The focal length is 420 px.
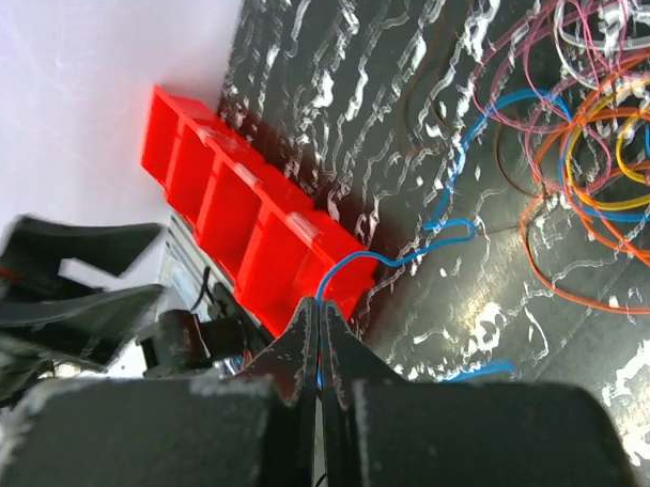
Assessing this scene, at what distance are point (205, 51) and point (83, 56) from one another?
0.18 m

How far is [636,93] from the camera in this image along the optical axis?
28.0cm

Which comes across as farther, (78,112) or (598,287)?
(78,112)

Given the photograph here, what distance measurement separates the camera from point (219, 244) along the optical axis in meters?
0.59

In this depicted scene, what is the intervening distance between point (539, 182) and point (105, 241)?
1.231 feet

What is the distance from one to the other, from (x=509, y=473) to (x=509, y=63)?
0.38 metres

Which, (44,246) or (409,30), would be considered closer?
(44,246)

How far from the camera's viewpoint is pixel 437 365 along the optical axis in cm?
40.0

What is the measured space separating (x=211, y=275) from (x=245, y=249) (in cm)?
13.4

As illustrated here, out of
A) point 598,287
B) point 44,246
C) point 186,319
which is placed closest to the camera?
point 598,287

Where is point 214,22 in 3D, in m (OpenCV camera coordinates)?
(-0.177, -0.354, 0.671)

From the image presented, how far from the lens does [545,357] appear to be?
0.33 meters

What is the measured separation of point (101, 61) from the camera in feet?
1.98

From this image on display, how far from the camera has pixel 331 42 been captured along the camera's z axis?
0.48 meters

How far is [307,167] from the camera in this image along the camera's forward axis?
1.725 feet

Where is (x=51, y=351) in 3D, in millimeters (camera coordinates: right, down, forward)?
(-194, 77, 293)

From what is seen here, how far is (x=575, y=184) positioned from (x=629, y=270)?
7.1 cm

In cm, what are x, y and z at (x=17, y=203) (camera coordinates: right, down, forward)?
(-47.8, -6.2, 64.3)

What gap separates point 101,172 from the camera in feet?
2.27

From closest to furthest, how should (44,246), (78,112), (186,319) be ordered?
(44,246) < (186,319) < (78,112)

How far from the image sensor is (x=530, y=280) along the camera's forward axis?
1.096 feet

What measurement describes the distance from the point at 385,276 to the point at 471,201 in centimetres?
12.2

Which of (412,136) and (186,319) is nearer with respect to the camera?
(412,136)
